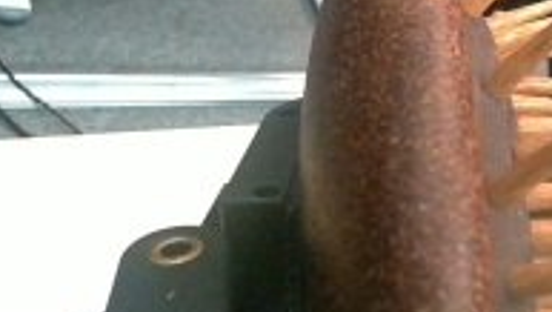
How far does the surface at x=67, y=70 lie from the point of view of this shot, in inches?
Close to 50.4 in.
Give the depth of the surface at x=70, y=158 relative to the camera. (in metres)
That's 0.371 m.
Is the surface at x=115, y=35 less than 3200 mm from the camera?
yes
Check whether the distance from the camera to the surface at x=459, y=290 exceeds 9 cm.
no
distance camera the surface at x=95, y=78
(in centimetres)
Around 127.9 cm.
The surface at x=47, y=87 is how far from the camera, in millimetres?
1235 mm, roughly.
